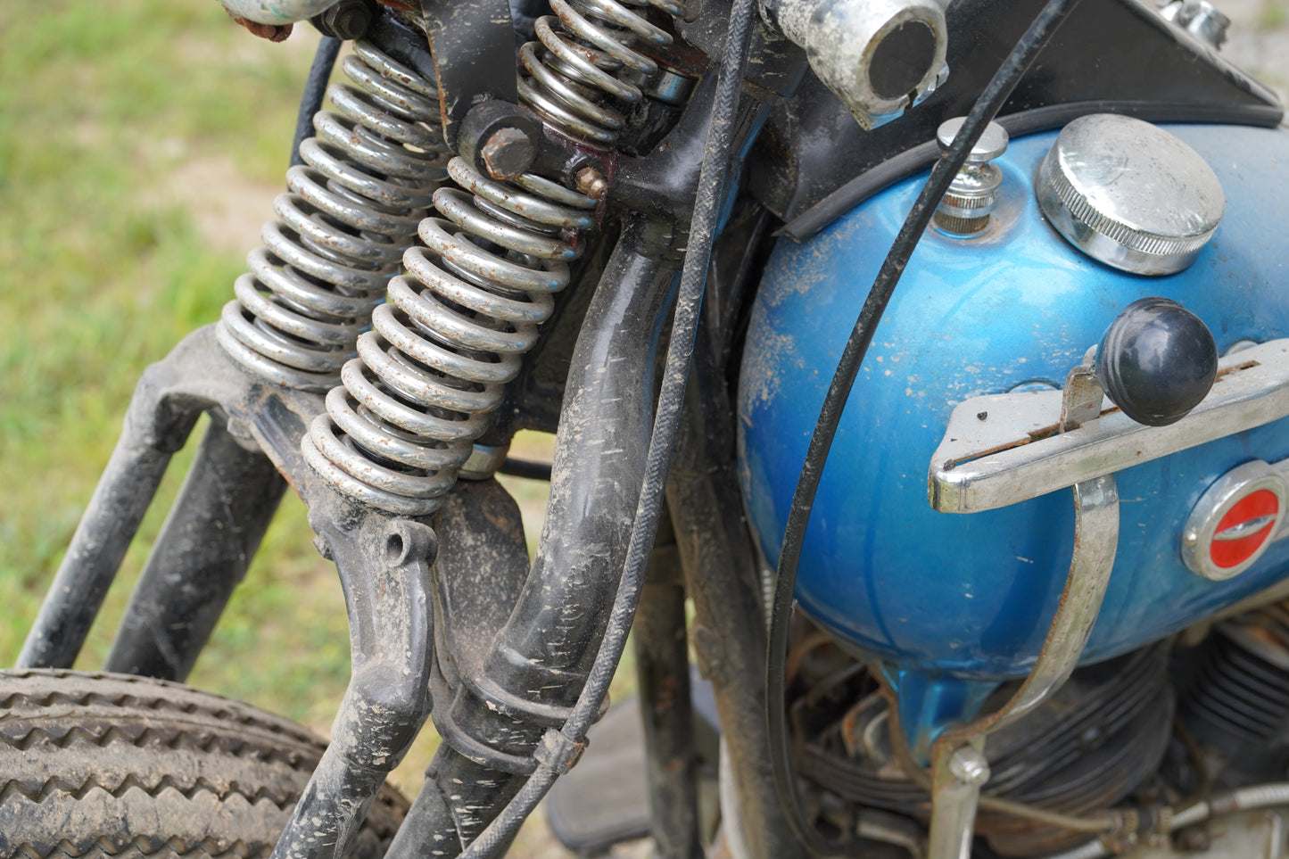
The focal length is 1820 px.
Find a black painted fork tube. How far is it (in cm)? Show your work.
Pixel: (558, 565)
Edge pixels: (455, 854), (666, 235)
Apparent size = sqrt((666 - 455)**2 + (854 - 235)**2) = 654 px
Physical size ~ 31.6 cm
Distance = focal length * physical size / apparent size = 1820 * 31.6 / 654 = 87.9 cm
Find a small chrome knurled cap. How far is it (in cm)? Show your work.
Pixel: (1129, 194)
Edge pixels: (1047, 155), (1212, 234)
Apparent size = sqrt((1212 - 1047)**2 + (234 - 155)**2) = 183 px
Physical size ~ 8.9 cm
Distance = focal length * physical size / apparent size = 1820 * 8.9 / 183 = 88.5 cm
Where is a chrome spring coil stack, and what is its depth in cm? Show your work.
Pixel: (336, 227)
Edge pixels: (269, 379), (409, 70)
Apparent size = sqrt((409 - 269)**2 + (379 - 70)**2) = 339 px
Physical size ~ 17.4 cm
Distance = focal length * physical size / apparent size = 1820 * 17.4 / 339 = 93.4 cm
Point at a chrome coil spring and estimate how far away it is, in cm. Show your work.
Pixel: (446, 340)
Edge pixels: (353, 497), (541, 179)
Apparent size = sqrt((541 - 353)**2 + (497 - 179)**2) = 369 px
Physical size ~ 17.6 cm
Distance = focal length * physical size / apparent size = 1820 * 17.6 / 369 = 86.8 cm
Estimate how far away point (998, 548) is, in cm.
92.6
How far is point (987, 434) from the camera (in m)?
0.856
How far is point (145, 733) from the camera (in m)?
0.954
